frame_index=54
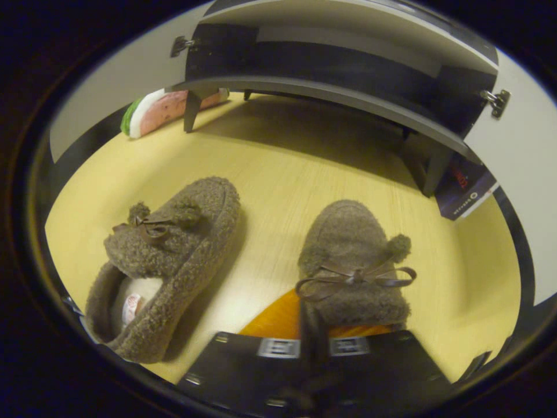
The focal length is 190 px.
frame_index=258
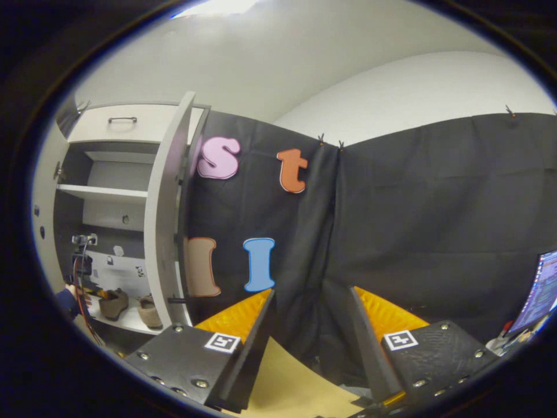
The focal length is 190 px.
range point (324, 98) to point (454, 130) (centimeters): 187.7
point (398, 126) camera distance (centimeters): 110.3
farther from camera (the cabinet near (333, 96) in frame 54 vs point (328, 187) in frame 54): point (328, 187) in frame 54
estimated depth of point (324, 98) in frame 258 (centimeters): 198.1
